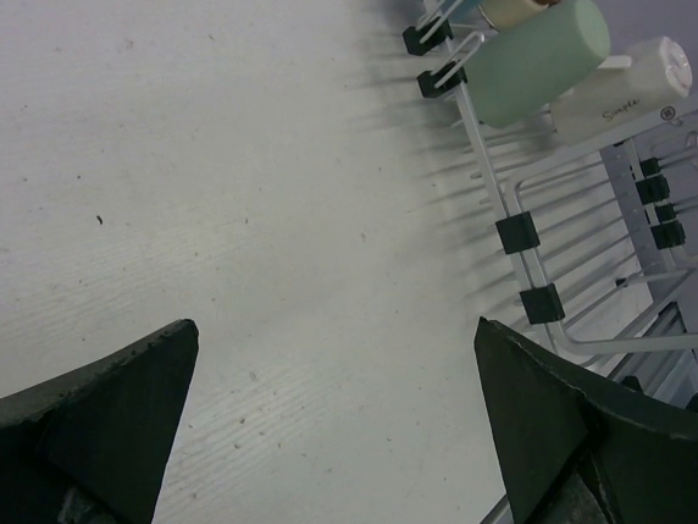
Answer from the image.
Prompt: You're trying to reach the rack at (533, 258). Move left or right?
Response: right

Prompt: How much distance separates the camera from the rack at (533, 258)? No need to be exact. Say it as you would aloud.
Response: three hundred eighty-seven millimetres

